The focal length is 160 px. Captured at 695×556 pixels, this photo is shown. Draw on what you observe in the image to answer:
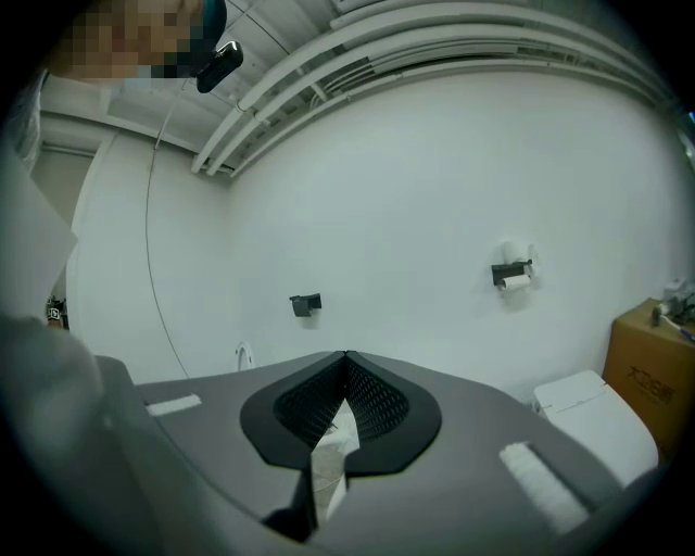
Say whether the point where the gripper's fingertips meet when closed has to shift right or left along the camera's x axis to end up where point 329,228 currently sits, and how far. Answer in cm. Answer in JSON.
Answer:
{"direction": "left", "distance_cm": 9.8}

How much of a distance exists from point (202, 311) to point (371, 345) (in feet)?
5.37

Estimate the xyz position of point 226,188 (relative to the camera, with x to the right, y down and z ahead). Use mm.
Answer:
(-1491, -1055, 1648)

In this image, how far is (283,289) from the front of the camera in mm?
1176

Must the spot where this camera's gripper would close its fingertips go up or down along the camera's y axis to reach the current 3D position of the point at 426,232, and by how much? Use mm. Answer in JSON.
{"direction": "up", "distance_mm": 255}

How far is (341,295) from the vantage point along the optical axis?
3.203ft

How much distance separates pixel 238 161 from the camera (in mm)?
1623

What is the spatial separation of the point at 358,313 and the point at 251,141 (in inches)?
89.82

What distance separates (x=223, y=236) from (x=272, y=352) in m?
1.39

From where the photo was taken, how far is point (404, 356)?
81.0 centimetres

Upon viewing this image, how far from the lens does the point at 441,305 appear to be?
2.420ft

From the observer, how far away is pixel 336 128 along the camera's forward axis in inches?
39.27

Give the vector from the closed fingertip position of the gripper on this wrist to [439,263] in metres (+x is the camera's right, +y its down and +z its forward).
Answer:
(0.462, -0.101, 0.635)

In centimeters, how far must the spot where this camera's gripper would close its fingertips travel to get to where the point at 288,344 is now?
125.2

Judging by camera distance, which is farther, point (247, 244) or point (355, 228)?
point (247, 244)

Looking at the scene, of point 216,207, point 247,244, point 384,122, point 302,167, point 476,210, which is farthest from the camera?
point 216,207

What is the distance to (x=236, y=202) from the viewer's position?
5.082ft

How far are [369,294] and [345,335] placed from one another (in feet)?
0.97

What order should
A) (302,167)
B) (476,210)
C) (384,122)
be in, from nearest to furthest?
(476,210)
(384,122)
(302,167)

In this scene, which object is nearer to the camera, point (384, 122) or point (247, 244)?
point (384, 122)

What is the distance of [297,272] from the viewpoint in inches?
44.18

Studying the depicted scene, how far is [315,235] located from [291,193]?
0.43m

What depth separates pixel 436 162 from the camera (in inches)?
28.52

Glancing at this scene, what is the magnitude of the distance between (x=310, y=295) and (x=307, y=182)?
80.4cm

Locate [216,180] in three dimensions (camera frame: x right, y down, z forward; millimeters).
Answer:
(-1569, -1119, 1530)

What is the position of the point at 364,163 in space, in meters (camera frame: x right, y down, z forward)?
(0.112, -0.679, 0.905)

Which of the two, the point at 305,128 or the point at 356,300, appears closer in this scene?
the point at 356,300
